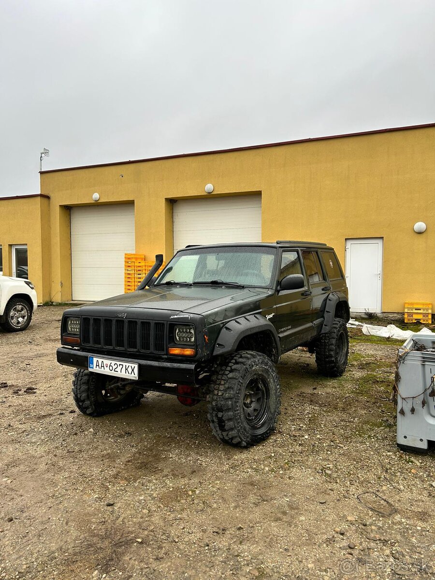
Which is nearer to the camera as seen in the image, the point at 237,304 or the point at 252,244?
the point at 237,304

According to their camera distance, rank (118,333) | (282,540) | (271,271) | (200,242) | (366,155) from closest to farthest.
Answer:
1. (282,540)
2. (118,333)
3. (271,271)
4. (366,155)
5. (200,242)

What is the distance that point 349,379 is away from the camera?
5668mm

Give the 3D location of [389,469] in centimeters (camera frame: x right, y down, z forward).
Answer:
(134, 139, 313)

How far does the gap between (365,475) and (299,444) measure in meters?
0.66

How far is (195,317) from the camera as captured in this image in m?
3.12

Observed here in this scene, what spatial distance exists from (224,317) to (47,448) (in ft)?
6.51

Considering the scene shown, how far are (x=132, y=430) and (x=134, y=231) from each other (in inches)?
472

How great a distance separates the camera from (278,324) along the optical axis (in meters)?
4.17

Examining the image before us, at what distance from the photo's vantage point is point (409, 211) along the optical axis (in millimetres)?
11359

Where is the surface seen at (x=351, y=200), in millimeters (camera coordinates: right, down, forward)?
(3950, -2650, 11945)

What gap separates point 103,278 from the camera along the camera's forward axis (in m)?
15.9

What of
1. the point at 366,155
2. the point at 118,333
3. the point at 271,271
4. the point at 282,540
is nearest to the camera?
the point at 282,540

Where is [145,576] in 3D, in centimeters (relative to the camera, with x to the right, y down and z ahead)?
(-37, 146, 206)

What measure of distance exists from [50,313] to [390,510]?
12886 mm

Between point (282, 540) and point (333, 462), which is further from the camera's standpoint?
point (333, 462)

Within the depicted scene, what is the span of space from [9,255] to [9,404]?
13.8 meters

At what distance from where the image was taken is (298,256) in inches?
197

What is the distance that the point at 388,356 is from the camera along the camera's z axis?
23.3ft

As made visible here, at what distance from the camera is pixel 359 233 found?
1190 cm

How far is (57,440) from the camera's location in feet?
12.3

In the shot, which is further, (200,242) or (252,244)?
(200,242)

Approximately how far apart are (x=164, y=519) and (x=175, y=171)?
12894 millimetres
